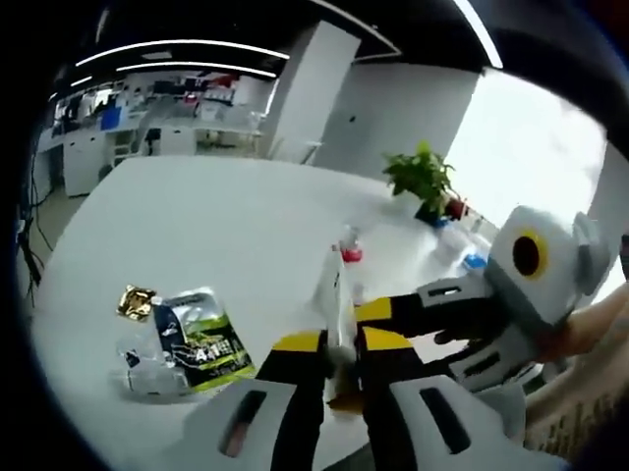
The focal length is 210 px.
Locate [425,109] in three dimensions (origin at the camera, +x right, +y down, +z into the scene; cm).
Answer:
(117.8, -172.0, 212.2)

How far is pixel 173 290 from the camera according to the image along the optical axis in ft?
0.852

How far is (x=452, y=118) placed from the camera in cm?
189.7

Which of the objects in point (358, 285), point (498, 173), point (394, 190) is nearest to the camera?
point (358, 285)

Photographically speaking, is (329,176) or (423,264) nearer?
(423,264)

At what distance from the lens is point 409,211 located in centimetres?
100.6

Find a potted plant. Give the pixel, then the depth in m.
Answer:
(423, 182), 0.850 m

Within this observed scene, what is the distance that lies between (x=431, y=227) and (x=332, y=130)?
2.922 metres

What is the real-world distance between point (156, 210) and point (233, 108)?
273.8cm

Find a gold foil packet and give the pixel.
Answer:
[135,301]

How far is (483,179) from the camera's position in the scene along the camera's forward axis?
176.4cm

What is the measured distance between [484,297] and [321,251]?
1.365 ft

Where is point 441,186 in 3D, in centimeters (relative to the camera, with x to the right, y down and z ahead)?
(50.7, -25.8, 86.9)

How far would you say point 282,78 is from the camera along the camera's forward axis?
214.7cm

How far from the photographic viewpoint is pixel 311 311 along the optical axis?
34.6 cm

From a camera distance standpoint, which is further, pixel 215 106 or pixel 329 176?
pixel 215 106

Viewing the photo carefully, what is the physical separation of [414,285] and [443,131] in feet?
7.748

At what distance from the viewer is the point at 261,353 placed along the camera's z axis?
247mm

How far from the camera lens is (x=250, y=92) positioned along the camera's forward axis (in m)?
3.955
